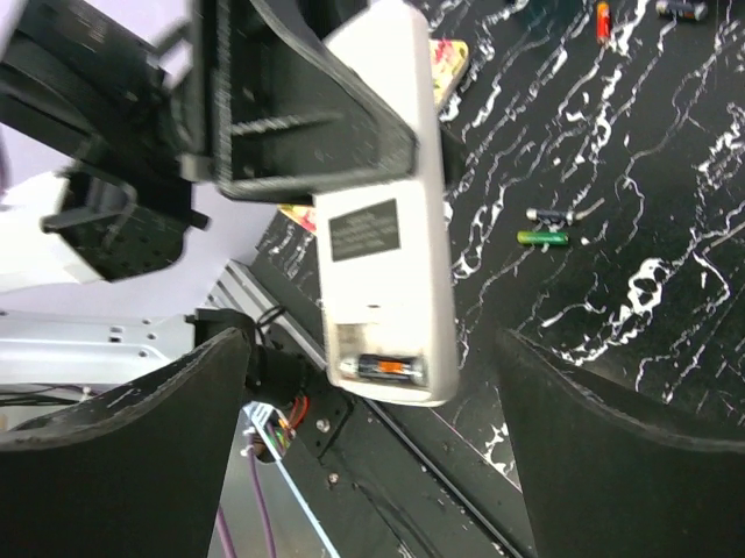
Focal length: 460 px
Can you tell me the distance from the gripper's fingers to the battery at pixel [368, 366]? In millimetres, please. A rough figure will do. 15 millimetres
